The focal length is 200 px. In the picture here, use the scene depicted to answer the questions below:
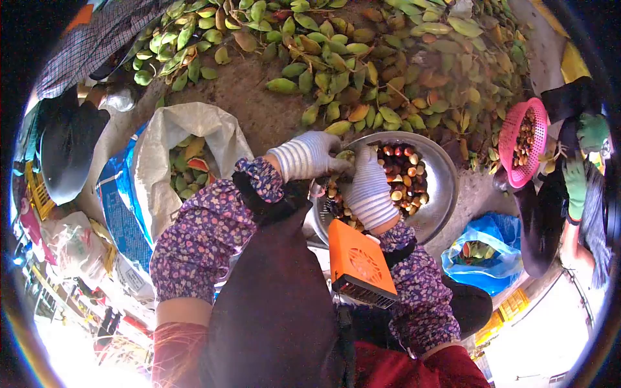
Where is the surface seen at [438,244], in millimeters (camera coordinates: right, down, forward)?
(478, 159, 658)

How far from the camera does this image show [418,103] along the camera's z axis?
1.215ft

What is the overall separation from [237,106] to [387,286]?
45.2 cm

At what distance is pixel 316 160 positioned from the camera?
27.0 cm

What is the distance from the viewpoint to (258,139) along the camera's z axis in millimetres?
439

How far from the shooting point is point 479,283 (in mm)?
546

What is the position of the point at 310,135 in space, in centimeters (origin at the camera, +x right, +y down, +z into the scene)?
(-0.9, -10.4, 29.4)

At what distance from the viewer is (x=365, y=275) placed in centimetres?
20.0

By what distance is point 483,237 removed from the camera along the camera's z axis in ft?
1.631

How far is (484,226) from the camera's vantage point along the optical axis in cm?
52.6

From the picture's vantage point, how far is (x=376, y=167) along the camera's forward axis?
0.932 feet

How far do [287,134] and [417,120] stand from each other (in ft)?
1.013

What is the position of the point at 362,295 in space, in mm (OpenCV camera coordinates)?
(50, 98, 193)

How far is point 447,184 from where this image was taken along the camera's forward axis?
39.9 centimetres
